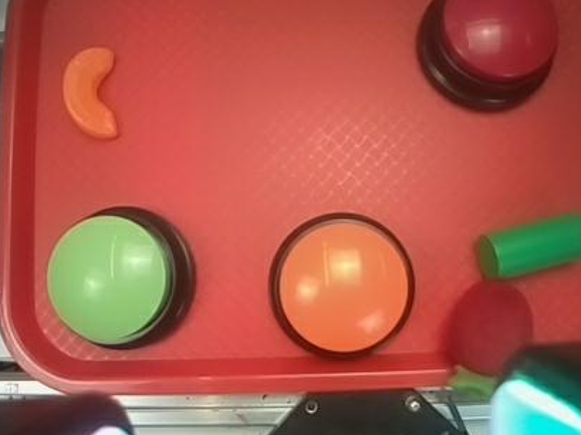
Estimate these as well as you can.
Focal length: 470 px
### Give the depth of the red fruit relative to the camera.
It's about 26.6cm away.

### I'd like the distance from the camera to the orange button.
The depth is 27.5cm.

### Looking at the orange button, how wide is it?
Approximately 8.5cm.

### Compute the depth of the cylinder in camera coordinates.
28.1cm from the camera.

